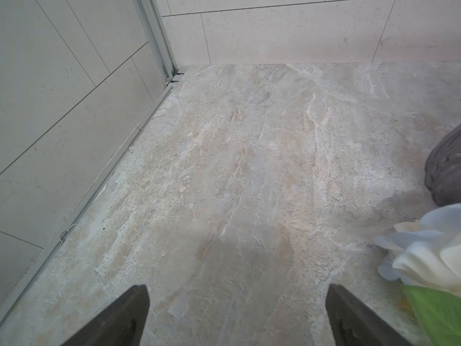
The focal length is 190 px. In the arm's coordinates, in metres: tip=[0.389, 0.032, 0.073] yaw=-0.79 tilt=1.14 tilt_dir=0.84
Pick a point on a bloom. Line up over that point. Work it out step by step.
Bloom: pixel (456, 251)
Where the gripper would land: (249, 308)
Offset right in the picture ≈ 0.118 m
Offset up in the picture ≈ 0.017 m
Picture right, in the arm's axes = (cos(yaw), sin(yaw)) = (cos(-0.79), sin(-0.79)) = (0.704, -0.710)
Picture up, in the arm's axes = (-sin(yaw), cos(yaw)) = (0.710, 0.704)
Move = offset right × picture right + offset up × picture up = 0.118 × (0.704, -0.710) + 0.017 × (0.710, 0.704) = (0.095, -0.072) m
New position = tip + move = (0.389, 0.032) + (0.095, -0.072) = (0.484, -0.040) m
Length of the move = √(0.095² + (-0.072)²) = 0.119 m
Lined up before the move (within 0.02 m)? 0.119 ≥ 0.02, so no
